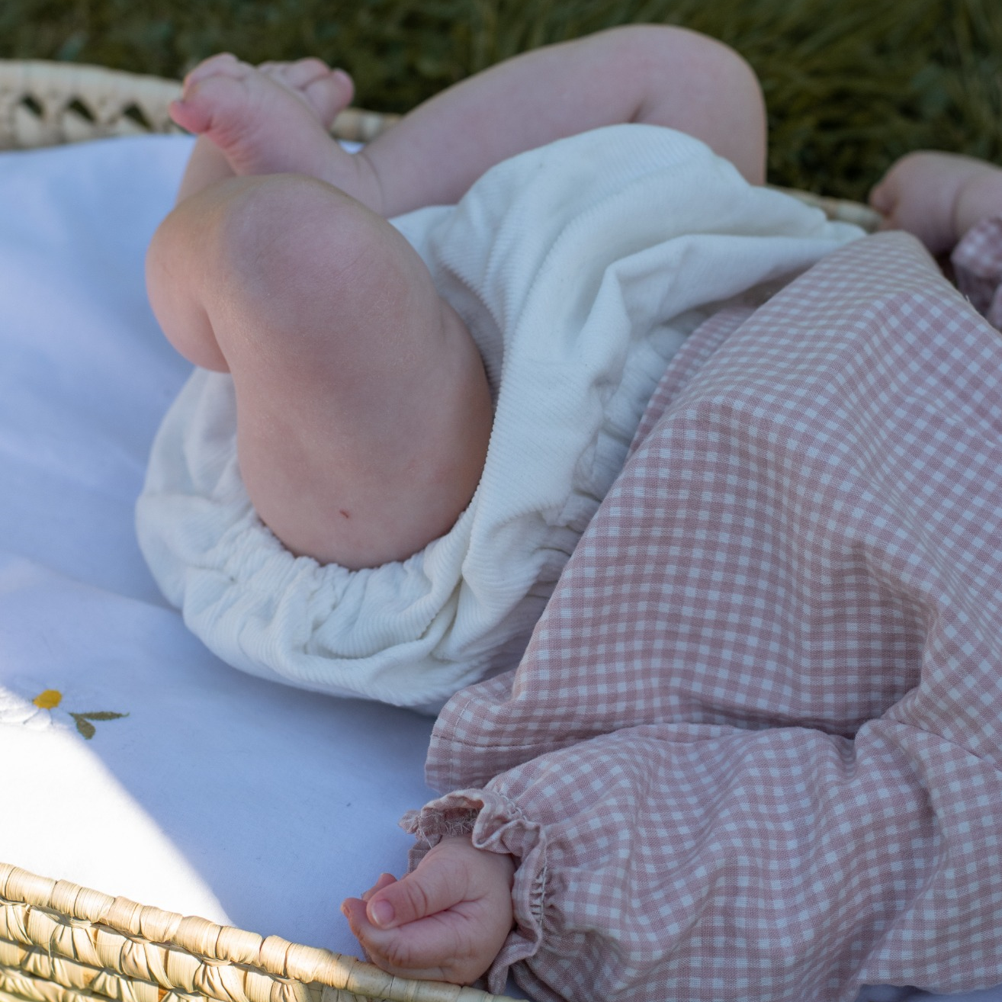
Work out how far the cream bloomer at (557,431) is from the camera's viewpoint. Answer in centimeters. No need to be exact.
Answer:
Estimated at 57cm.
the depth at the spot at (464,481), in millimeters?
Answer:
Looks like 592mm.
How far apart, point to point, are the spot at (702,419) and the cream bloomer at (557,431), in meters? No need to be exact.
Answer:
They're about 0.05m apart.
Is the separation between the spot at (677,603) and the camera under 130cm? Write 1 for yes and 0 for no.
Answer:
1
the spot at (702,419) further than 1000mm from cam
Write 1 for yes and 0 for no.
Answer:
0
